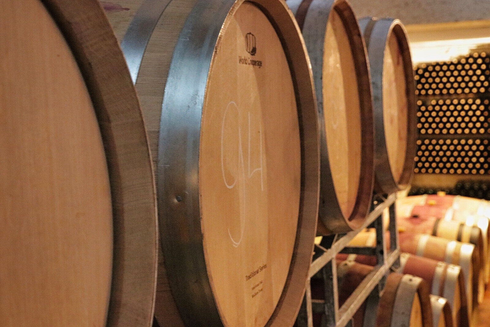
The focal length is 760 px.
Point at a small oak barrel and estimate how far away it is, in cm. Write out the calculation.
Pixel: (391, 102)
Endpoints: (386, 18), (397, 191)
Apparent size = √((397 − 386)² + (191 − 18)²) = 173 px
True size ≈ 58.0 cm
Distance from the camera = focal length × true size ÷ apparent size = 760 × 58.0 ÷ 173 = 254.8 cm
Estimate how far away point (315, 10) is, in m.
1.79
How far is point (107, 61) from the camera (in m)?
1.13
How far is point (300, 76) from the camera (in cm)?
165.8
